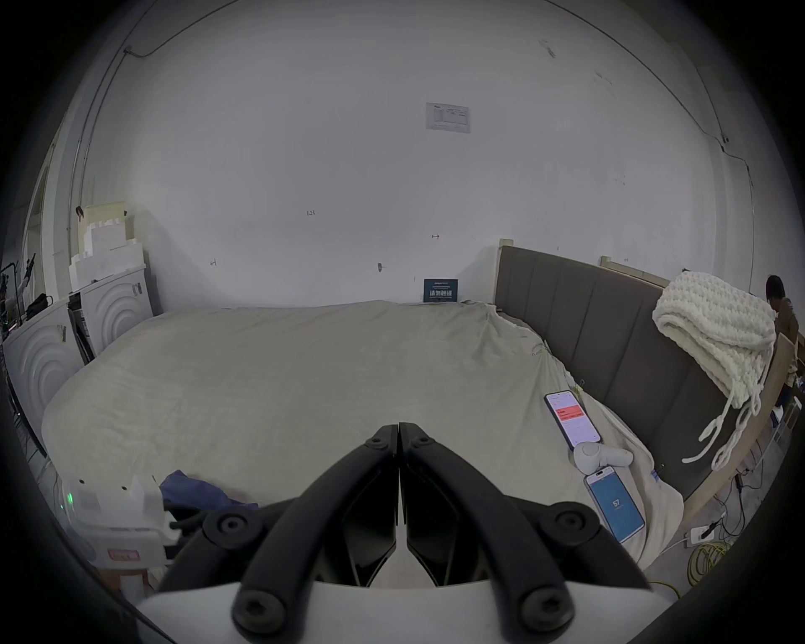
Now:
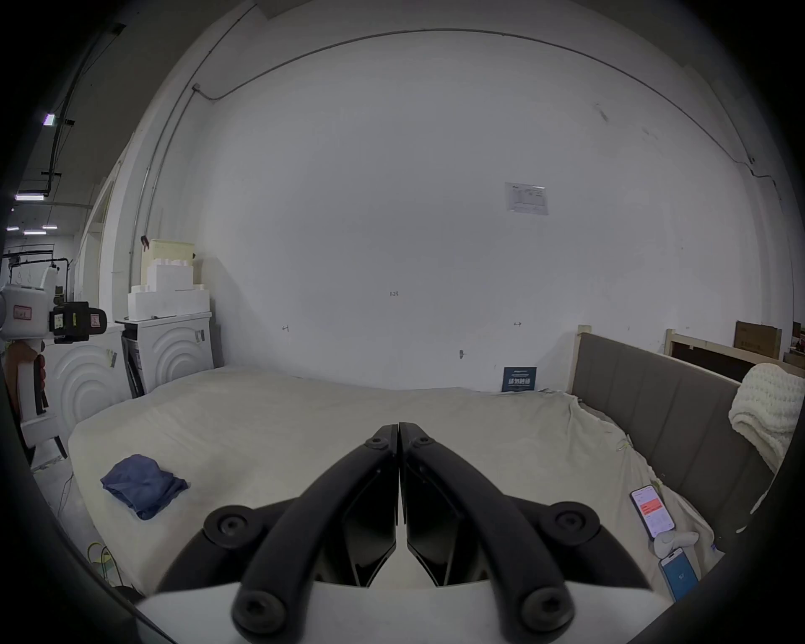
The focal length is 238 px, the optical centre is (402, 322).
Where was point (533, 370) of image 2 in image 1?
[455, 282]
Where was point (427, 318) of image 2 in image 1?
[344, 234]
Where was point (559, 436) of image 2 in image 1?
[470, 338]
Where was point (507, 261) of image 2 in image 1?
[424, 176]
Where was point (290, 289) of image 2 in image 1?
[214, 224]
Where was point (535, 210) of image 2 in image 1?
[457, 128]
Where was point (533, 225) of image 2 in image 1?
[453, 142]
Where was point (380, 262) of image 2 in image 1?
[297, 184]
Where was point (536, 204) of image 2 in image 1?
[458, 123]
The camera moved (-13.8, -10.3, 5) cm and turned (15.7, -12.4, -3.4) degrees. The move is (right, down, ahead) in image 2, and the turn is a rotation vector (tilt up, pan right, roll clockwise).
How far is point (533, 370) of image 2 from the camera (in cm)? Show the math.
In image 1: (455, 282)
Lens distortion: too large to triangulate
Estimated depth ≈ 107.8 cm
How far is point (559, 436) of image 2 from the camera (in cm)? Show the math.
In image 1: (470, 338)
Lens distortion: too large to triangulate
Estimated depth ≈ 60.8 cm
